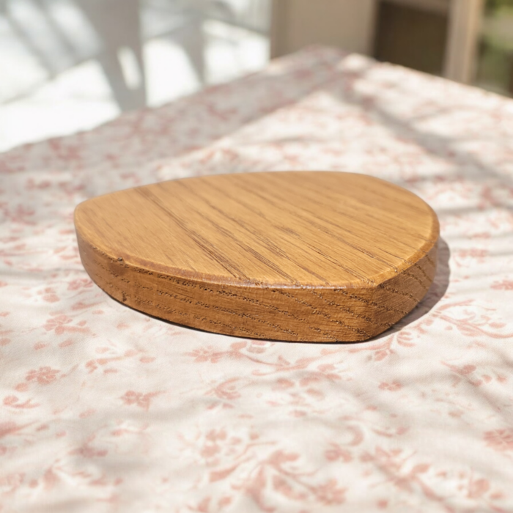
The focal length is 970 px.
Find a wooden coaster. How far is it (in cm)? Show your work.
Position in the image: (265, 253)
Edges: (80, 245), (435, 259)
Size in pixels = √((435 − 80)² + (259 − 245)²) = 355 px
Physical size ≈ 11.3 cm
Depth = focal length × physical size ÷ size in pixels = 970 × 11.3 ÷ 355 = 30.9 cm
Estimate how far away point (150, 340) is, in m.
0.297
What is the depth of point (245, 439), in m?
0.255
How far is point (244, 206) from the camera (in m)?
0.343
